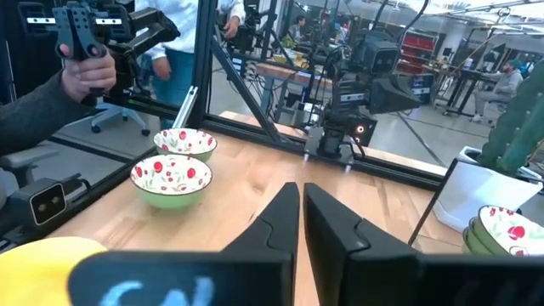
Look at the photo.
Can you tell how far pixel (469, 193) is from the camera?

Around 50.7 centimeters.

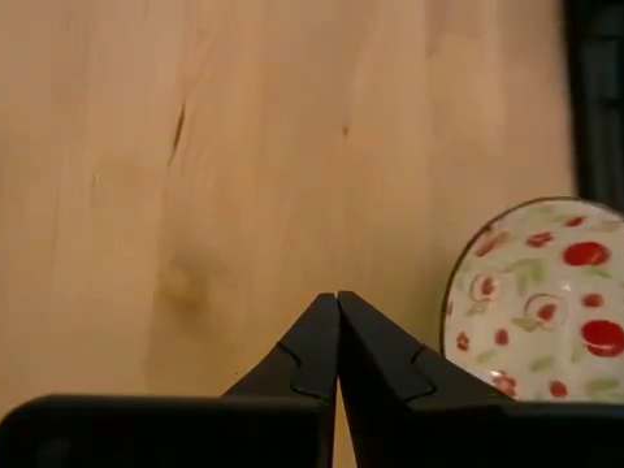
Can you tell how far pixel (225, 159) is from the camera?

Around 21.9 centimeters.

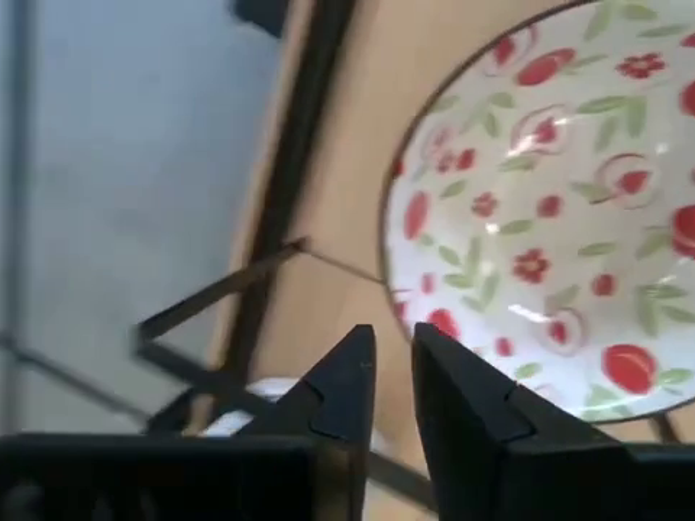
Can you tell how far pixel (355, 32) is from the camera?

Around 26.9 centimeters.

